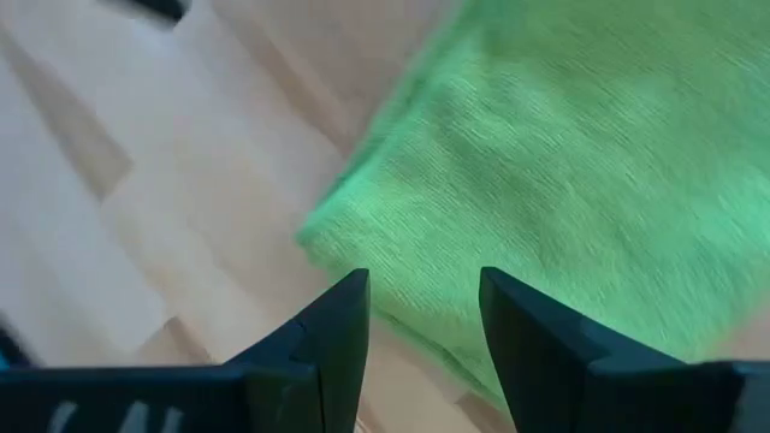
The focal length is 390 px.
Operator: move needed by the fingertips to reach the green towel at column 560, row 164, gripper frame
No need to be exact.
Robot: Right by 59 mm, up by 20 mm and forward by 61 mm.
